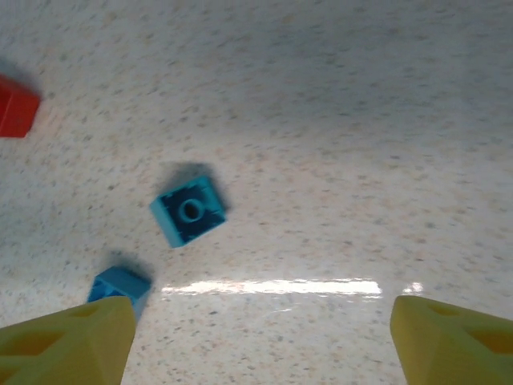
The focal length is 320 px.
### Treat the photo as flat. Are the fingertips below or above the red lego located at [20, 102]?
Below

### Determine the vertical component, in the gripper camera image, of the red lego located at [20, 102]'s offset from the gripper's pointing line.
Up 3.8 centimetres

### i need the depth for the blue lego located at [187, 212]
18.6 centimetres

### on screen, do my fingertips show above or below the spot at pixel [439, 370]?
Above

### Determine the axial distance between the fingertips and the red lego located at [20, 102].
13.5 centimetres

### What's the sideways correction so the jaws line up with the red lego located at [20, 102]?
Left 15.3 centimetres

